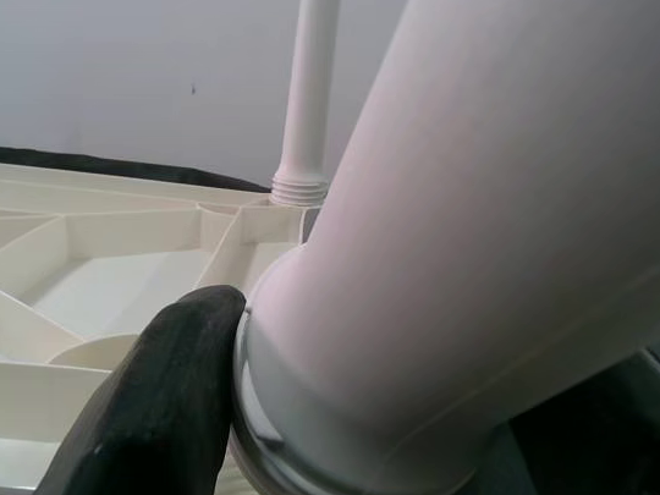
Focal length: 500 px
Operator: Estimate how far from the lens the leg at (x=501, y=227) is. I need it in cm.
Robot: I'd estimate 5.0 cm.
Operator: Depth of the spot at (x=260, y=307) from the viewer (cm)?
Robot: Somewhere near 7.4 cm.
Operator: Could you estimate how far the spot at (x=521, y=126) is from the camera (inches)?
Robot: Roughly 1.8 in from the viewpoint.
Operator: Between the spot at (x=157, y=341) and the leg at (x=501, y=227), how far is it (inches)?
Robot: Best guess: 1.8 in.
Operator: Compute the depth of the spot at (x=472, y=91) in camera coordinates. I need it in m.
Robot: Estimated at 0.047 m.
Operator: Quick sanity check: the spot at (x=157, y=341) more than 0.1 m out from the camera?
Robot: No
